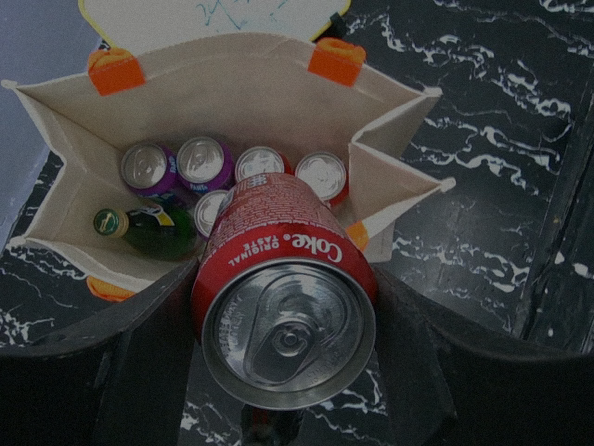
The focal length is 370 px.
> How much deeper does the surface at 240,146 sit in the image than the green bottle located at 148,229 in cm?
7.3
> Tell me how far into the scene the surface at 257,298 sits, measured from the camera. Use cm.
10.6
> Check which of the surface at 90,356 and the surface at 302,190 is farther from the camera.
surface at 302,190
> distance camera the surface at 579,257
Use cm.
46.2
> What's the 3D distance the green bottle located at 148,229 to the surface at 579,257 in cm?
52.8
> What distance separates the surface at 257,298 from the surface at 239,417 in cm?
43.5
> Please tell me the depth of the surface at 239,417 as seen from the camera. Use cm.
47.2
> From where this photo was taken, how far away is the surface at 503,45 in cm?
51.1
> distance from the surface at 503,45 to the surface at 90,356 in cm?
62.7
